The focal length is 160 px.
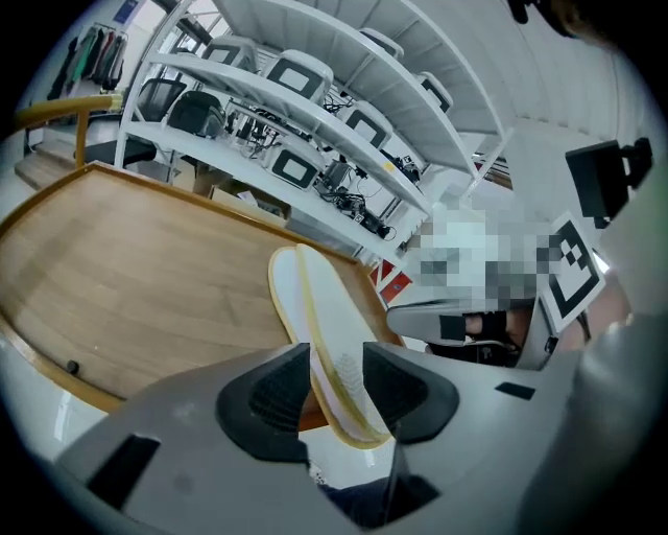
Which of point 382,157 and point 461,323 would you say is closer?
point 461,323

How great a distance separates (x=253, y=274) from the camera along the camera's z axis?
0.621 ft

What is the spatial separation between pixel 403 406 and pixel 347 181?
18.933 ft

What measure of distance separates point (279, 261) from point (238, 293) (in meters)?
0.074

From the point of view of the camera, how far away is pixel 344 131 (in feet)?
1.811

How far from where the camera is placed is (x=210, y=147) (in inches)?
22.01

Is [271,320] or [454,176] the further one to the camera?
[454,176]

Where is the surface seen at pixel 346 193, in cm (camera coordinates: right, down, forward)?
(6.6, -56.6, 115.3)

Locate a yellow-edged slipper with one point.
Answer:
(325,304)

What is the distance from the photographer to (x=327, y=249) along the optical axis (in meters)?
0.332

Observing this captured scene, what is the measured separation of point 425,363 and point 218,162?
89.0 centimetres

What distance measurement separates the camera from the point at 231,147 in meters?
0.723

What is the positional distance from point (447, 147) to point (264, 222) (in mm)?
1194

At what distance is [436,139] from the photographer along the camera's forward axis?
760 mm

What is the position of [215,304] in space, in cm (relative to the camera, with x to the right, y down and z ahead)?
(-12.3, 3.8, 13.4)

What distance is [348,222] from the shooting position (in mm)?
1019

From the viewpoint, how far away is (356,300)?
0.908ft

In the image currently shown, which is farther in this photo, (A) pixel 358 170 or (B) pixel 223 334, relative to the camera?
(A) pixel 358 170
